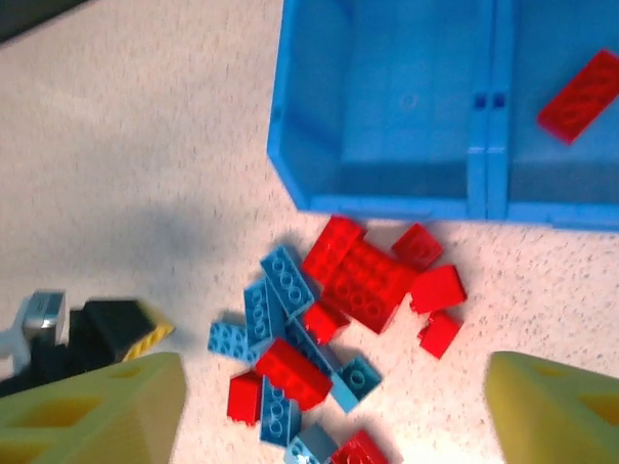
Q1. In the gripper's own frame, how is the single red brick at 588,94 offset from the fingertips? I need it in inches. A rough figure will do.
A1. right 7, up 1, forward 9

